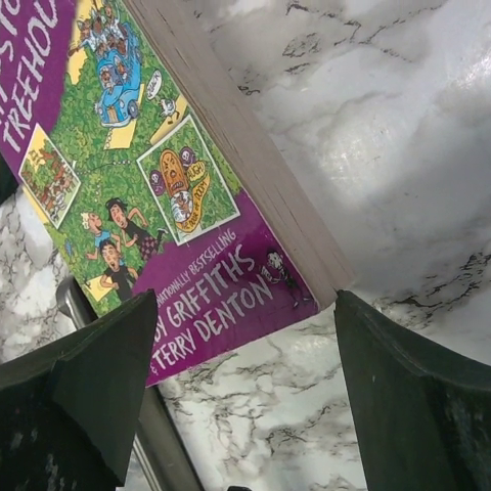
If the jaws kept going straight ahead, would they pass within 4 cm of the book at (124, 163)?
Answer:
no
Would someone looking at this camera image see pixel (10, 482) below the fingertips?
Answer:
yes
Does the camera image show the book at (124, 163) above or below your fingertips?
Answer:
above
